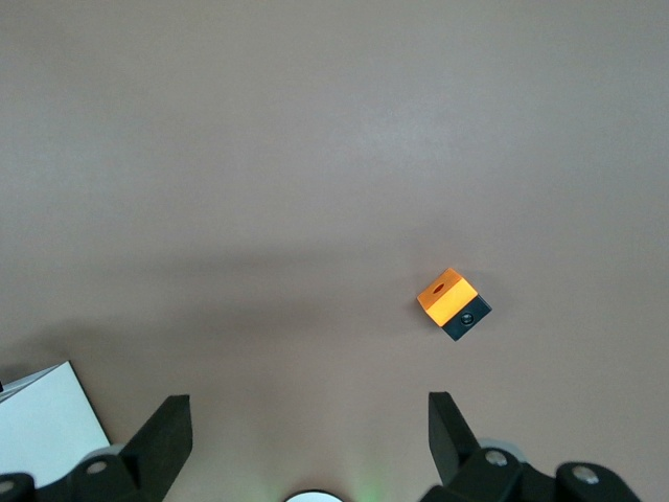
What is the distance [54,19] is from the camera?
0.583m

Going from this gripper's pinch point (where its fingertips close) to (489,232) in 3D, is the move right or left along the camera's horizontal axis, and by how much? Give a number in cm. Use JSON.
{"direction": "right", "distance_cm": 24.8}

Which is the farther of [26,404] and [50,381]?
[50,381]

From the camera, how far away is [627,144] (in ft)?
1.970

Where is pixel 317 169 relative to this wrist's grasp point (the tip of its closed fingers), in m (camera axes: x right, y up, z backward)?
(-0.019, 0.185, -0.451)

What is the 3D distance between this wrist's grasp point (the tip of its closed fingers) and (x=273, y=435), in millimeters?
590

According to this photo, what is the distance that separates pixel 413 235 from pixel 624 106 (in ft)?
1.189

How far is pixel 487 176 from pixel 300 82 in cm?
31.4

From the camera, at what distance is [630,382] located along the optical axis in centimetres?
66.3

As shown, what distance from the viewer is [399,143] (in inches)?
23.89

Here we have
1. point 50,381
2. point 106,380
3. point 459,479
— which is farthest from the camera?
point 106,380

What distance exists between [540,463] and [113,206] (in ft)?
2.716

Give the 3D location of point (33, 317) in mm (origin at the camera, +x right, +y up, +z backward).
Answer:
(-498, -106, -659)

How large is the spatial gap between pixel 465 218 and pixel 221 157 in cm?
38.5

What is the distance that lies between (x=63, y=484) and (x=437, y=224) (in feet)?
1.895

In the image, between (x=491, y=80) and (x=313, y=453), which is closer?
(x=491, y=80)

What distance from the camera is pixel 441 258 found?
634 mm

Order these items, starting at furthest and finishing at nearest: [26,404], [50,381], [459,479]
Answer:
[50,381], [26,404], [459,479]

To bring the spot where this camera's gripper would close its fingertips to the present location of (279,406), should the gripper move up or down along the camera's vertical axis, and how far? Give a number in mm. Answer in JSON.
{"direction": "down", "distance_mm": 199}

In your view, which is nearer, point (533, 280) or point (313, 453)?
point (533, 280)

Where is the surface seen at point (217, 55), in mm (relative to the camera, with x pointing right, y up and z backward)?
(-174, 288, -589)

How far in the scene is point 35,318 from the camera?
0.659m

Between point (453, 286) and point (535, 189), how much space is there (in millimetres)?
204

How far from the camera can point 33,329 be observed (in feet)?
2.173

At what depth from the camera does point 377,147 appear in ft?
1.995

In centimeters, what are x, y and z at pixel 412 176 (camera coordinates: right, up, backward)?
(11.4, 11.6, -61.4)

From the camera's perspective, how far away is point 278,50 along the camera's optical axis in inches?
23.08
